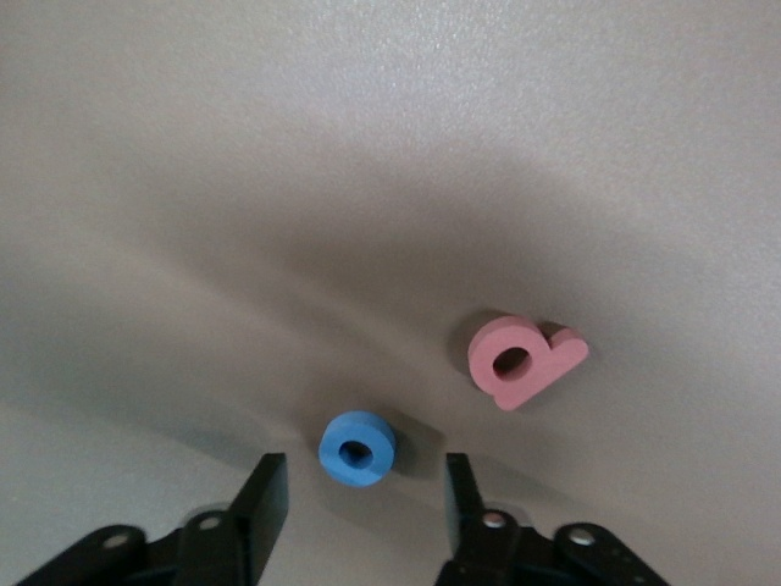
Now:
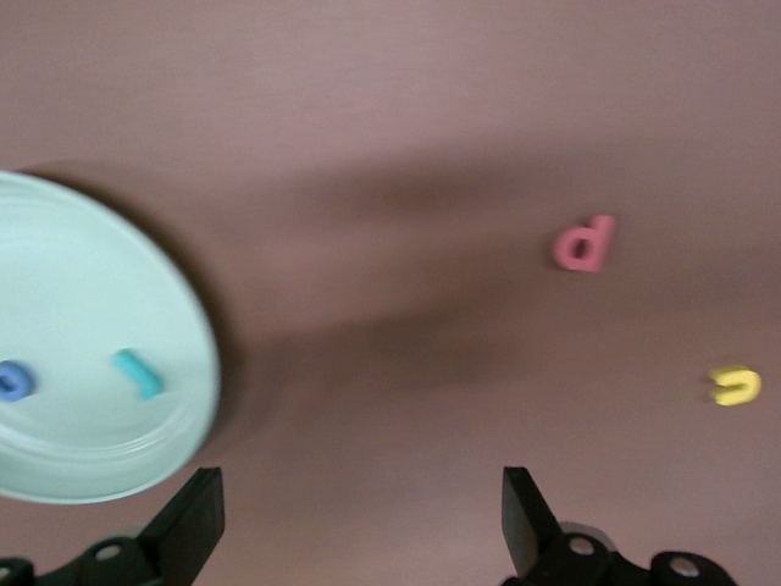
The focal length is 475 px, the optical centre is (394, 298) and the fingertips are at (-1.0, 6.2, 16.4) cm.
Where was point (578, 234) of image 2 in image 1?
[526, 343]
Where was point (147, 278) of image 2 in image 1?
out of view
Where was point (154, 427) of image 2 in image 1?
out of view
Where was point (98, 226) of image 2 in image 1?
out of view
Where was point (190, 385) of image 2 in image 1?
out of view
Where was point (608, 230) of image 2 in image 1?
[567, 364]
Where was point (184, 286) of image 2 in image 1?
out of view
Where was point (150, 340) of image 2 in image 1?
out of view
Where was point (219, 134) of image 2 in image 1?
out of view
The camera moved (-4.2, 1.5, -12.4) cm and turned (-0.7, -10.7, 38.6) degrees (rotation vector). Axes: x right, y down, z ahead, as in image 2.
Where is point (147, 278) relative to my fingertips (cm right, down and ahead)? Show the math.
Match in image 1: out of view, so can't triangulate
Estimated depth ≈ 25.5 cm
Right of the camera = (x − centre x) × depth / focal length = (147 − 394) × 25.5 / 475 = -13.3 cm
Down from the camera = (y − centre y) × depth / focal length = (278 − 298) × 25.5 / 475 = -1.1 cm
From the fingertips = (right, down, depth) − fingertips = (-13.3, -1.1, 25.5) − (-1.0, 6.2, 16.4) = (-12.3, -7.3, 9.1) cm
Would the fingertips close on that exact spot? no
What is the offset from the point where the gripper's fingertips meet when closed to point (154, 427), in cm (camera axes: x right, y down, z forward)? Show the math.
Match in image 1: out of view, so can't triangulate
Estimated depth ≈ 28.6 cm
Right of the camera ≈ -14.6 cm
Down from the camera ≈ 7.9 cm
From the fingertips = (right, down, depth) − fingertips = (-14.6, 7.9, 28.6) − (-1.0, 6.2, 16.4) = (-13.6, 1.7, 12.2) cm
Would the fingertips close on that exact spot? no
